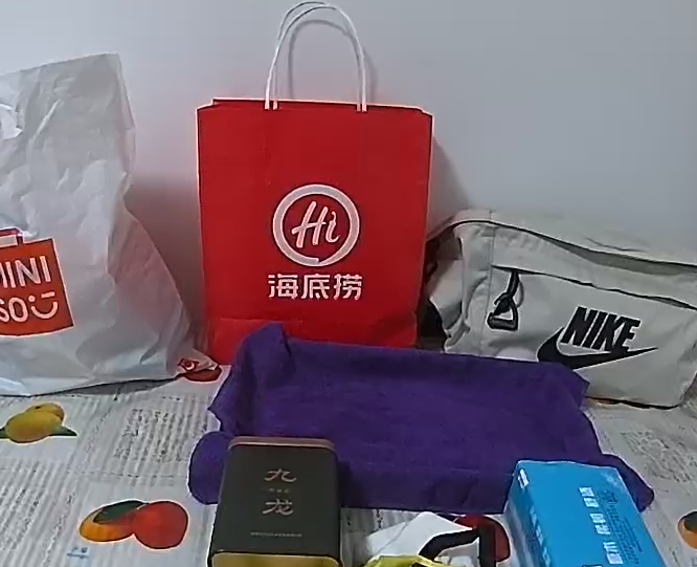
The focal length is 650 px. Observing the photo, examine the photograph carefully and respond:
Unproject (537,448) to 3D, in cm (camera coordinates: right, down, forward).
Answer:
(18.1, 14.9, 57.9)

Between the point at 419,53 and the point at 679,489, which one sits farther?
the point at 419,53

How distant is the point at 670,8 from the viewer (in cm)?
73.5

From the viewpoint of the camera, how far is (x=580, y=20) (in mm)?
731

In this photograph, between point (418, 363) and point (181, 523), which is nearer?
point (181, 523)

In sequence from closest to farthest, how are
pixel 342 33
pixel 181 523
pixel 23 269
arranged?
pixel 181 523 < pixel 23 269 < pixel 342 33

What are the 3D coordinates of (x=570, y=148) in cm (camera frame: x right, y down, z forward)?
(28.3, -18.4, 78.5)

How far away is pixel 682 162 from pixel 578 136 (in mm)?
175

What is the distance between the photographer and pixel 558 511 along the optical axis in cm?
40.9

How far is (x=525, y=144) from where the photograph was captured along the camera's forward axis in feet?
2.55

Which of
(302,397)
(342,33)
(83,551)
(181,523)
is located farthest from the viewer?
(342,33)

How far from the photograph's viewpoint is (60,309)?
1.784 feet

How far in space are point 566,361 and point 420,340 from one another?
189mm

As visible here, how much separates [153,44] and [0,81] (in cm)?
24.1

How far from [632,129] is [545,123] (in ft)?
0.43

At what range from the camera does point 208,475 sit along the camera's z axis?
46.5 centimetres

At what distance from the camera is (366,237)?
656 mm

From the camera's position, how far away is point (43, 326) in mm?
546

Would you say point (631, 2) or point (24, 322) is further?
point (631, 2)

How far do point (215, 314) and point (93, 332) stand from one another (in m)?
0.14

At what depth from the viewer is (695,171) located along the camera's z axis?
0.82m

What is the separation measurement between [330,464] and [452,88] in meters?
0.49

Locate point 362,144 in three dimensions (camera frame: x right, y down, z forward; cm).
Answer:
(1.5, -13.8, 62.6)
